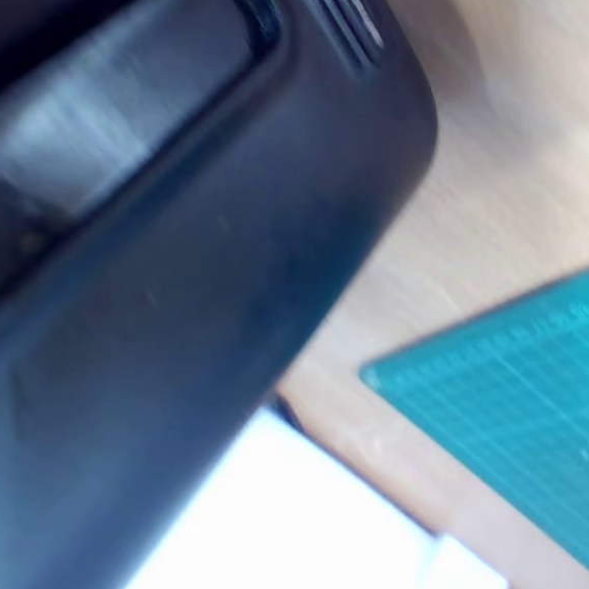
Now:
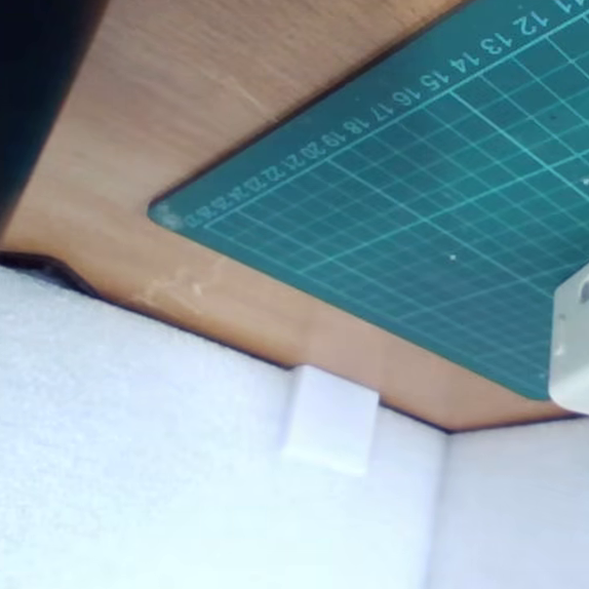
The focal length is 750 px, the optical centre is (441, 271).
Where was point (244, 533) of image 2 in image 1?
out of view
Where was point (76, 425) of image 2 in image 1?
[261, 534]
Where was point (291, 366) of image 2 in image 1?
[436, 533]
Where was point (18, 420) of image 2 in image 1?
[223, 517]
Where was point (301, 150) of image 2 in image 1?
[477, 344]
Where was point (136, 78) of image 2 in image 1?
[378, 277]
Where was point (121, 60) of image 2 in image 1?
[372, 264]
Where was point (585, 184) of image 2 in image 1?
out of view
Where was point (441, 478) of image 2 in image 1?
out of view
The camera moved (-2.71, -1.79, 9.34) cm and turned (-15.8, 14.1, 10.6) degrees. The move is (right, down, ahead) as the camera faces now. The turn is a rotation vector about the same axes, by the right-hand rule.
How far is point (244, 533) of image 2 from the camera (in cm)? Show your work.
In image 1: out of view, so can't triangulate
Estimated depth ≈ 52.3 cm
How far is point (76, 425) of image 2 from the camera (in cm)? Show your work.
In image 1: (261, 534)
Lens distortion: small
With the camera's turn undone = (261, 534) rotated by (15.8, -14.1, -10.6) degrees = (104, 376)
Shift in y = 376 - 425 = -49 px
Pixels from centre = 376 - 271 = 105 px
Depth = (focal length × move down - pixels from centre × move ahead) / shift = (750 × (-1.79) - 105 × 9.34) / (-49) = (-1342.5 - 980.7) / (-49) = -2323.2 / (-49) = 47.4 cm
